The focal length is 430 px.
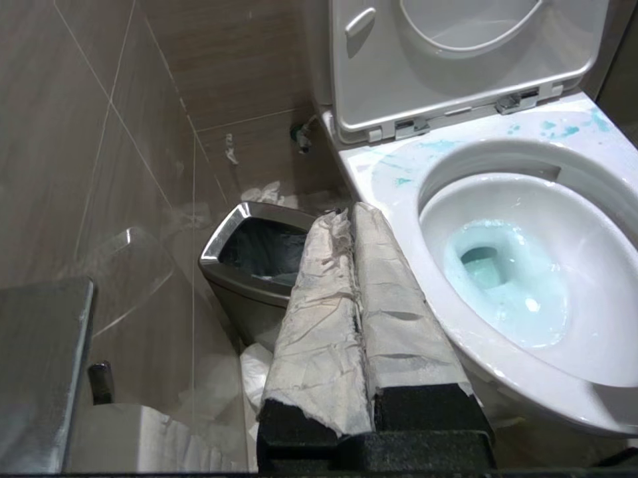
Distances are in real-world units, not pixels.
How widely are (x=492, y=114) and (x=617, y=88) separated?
1.876 feet

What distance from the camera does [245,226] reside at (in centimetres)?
81.3

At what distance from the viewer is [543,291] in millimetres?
650

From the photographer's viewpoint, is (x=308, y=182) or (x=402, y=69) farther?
(x=308, y=182)

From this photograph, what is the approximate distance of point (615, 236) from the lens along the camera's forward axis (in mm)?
589

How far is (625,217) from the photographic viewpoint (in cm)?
57.5

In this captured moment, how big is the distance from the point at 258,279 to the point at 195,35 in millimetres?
515

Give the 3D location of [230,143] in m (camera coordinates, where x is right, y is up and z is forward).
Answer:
(-0.217, 0.237, 1.061)

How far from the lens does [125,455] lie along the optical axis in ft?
0.779

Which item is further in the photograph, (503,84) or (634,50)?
(634,50)

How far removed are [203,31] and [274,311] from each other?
569 mm

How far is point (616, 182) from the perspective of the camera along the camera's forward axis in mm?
588

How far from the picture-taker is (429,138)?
66.4 cm

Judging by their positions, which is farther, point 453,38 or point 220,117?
point 220,117

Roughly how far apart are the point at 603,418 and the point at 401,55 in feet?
1.584

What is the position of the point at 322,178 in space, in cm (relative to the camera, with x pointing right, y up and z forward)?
(1.0, 16.5, 118.3)

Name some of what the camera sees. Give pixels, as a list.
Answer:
- trash bin [256,262]

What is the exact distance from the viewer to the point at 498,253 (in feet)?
2.421
